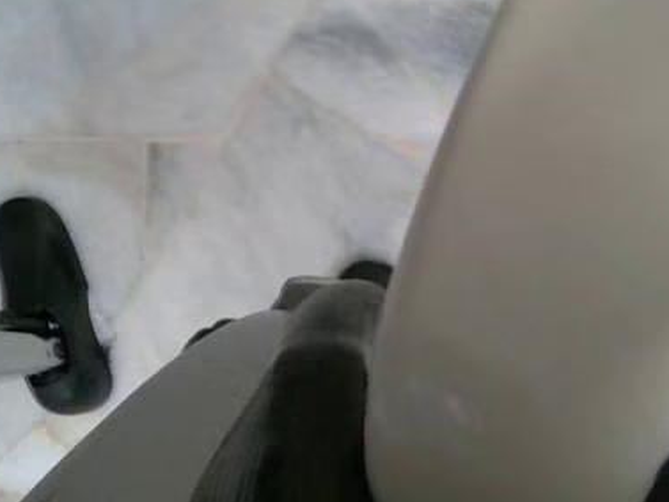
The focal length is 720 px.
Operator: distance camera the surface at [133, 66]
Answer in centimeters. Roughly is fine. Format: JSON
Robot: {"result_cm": 62}
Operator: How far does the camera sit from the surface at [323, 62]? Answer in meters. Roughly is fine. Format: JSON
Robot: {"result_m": 0.60}
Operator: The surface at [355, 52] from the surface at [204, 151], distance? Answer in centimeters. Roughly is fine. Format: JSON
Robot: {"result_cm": 15}
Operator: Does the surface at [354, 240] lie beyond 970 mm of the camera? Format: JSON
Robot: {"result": false}
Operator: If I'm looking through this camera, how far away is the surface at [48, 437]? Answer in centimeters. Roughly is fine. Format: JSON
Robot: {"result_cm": 64}
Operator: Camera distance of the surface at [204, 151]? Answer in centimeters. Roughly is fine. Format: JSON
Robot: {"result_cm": 62}
